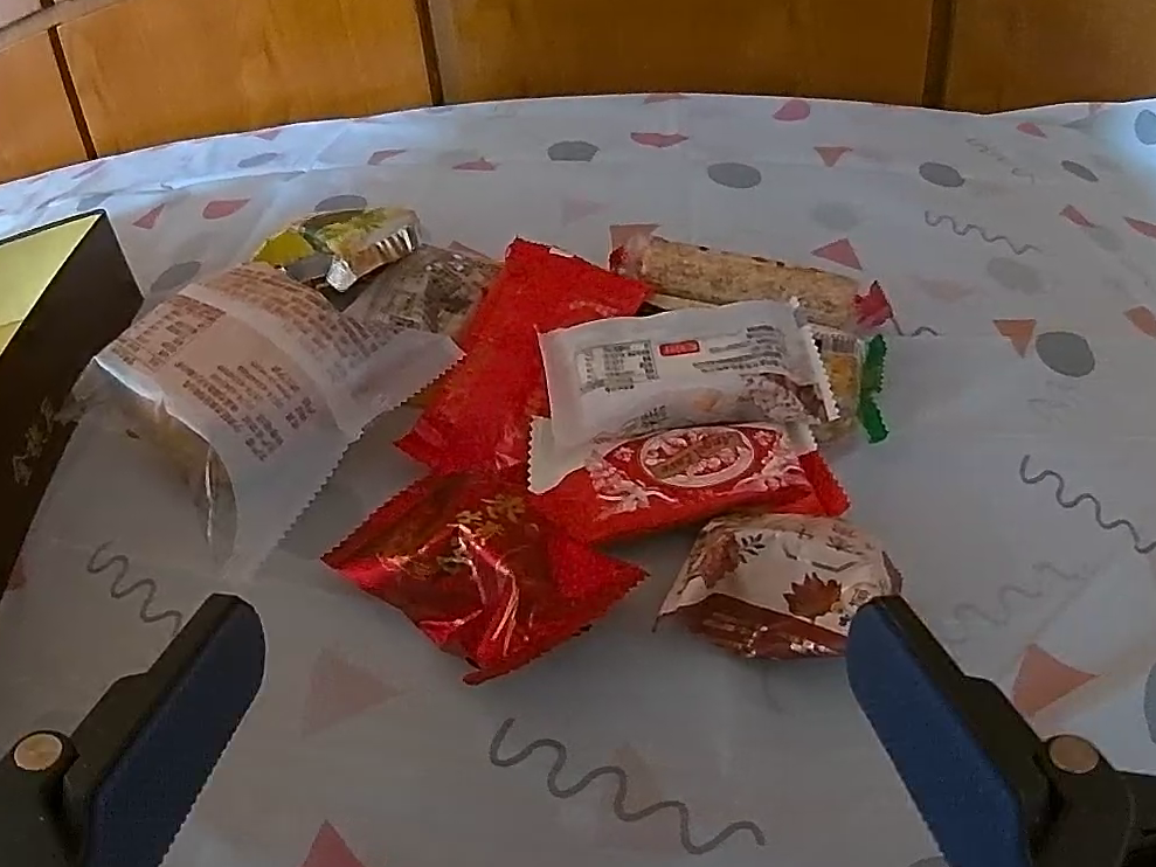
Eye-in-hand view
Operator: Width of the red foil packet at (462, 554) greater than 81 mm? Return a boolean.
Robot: False
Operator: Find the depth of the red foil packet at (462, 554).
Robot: Approximately 176 mm
